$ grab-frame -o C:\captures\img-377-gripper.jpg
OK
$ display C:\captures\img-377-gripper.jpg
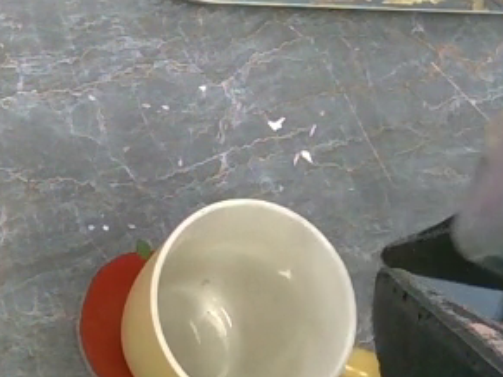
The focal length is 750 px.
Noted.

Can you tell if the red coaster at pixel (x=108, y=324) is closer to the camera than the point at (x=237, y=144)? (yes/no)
yes
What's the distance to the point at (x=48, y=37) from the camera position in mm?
396
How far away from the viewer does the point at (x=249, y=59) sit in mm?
437
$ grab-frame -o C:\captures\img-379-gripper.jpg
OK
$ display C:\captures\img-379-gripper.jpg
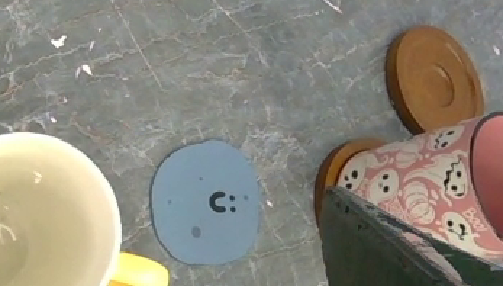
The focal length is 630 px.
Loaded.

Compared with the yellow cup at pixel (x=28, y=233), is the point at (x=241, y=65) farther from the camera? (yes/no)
yes
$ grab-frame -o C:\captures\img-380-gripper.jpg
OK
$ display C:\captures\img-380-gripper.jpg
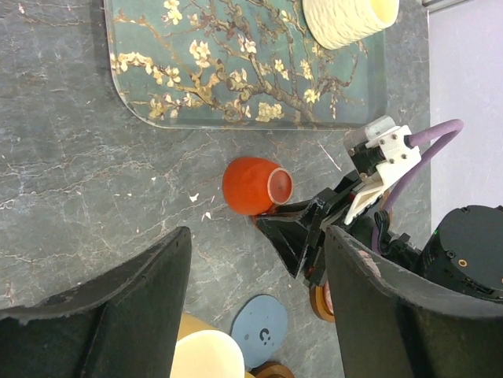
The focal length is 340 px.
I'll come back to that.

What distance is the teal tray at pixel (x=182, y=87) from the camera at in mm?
325
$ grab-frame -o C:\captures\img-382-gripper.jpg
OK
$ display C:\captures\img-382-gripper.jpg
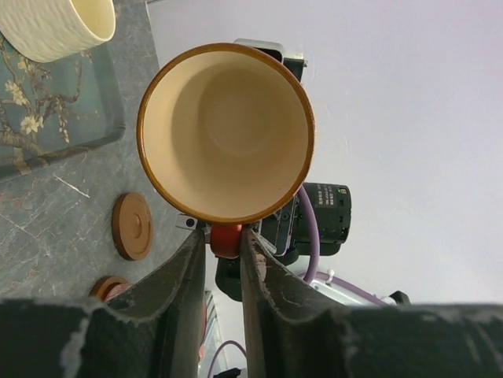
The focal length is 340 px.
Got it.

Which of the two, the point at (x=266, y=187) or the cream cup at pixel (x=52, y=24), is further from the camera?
cream cup at pixel (x=52, y=24)
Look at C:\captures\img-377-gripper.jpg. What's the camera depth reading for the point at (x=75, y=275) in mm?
359
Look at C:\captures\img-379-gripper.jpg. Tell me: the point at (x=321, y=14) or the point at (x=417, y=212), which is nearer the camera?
point at (x=417, y=212)
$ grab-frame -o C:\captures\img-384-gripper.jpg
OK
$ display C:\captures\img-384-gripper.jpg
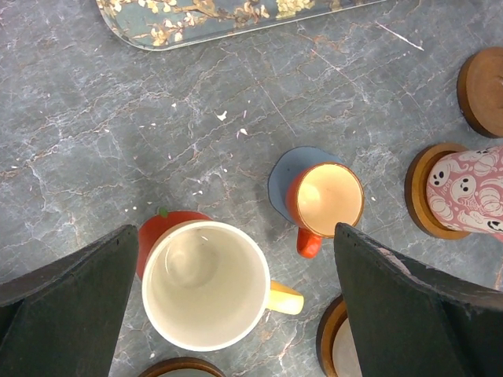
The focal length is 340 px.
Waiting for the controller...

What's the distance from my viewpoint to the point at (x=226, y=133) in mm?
326
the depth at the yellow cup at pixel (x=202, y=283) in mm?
301
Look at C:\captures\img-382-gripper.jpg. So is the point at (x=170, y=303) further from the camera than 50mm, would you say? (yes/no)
yes
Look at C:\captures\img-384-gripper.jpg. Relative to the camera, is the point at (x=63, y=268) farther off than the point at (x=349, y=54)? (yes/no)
no
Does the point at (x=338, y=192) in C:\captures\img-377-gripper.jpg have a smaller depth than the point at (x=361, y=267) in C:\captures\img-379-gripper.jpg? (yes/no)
no
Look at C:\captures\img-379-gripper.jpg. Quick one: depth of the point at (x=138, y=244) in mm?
386
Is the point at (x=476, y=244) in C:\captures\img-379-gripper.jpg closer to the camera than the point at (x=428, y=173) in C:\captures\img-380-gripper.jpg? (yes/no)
yes
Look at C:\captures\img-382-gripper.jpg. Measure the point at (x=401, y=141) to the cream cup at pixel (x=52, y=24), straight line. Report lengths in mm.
663
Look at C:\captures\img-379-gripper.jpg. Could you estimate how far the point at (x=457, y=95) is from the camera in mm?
588
